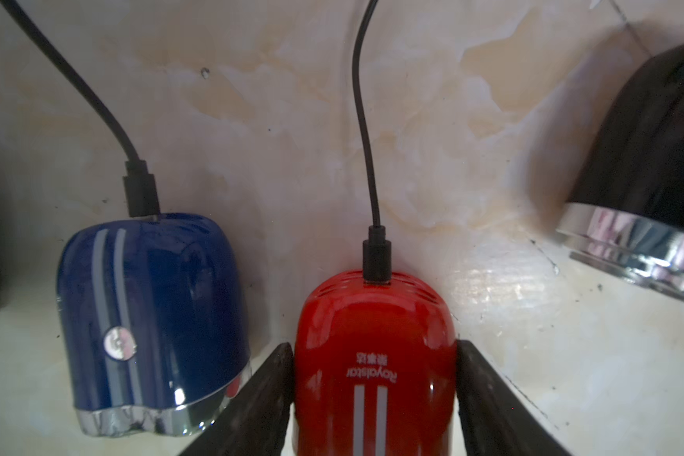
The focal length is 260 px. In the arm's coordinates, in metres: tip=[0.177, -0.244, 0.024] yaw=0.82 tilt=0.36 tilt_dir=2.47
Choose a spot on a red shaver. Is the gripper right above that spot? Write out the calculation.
Red shaver: at (374, 343)
Going straight down, the gripper lands at: (369, 361)
Gap right in the image ≈ 0.002 m
Gap up in the image ≈ 0.017 m
Image right, in the arm's axes = (cos(yaw), sin(yaw)) = (cos(0.82), sin(0.82)) = (0.682, 0.731)
Image up, in the arm's axes = (-sin(yaw), cos(yaw)) = (-0.731, 0.682)
Move = gap right × image right + gap up × image up = 0.002 × (0.682, 0.731) + 0.017 × (-0.731, 0.682) = (-0.011, 0.013) m
New position = tip + move = (0.177, -0.244) + (-0.011, 0.013) = (0.166, -0.231) m
Length of the move = √((-0.011)² + 0.013²) = 0.017 m
Lined up (within 0.02 m)? 0.017 < 0.02, so yes
